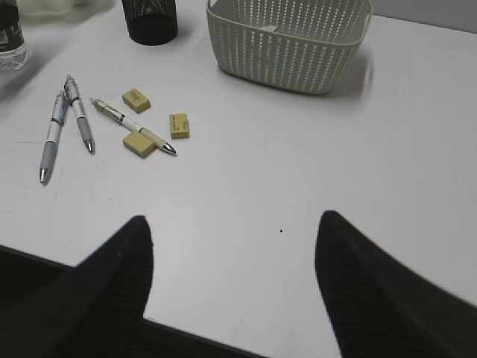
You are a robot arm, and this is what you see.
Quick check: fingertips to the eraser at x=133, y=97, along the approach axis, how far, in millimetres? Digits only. 373
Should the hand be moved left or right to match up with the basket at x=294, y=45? right
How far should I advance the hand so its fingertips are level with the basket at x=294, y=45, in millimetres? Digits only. 359
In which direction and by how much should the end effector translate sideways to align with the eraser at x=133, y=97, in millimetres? left 127
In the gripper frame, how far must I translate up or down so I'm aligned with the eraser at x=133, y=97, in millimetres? down 43
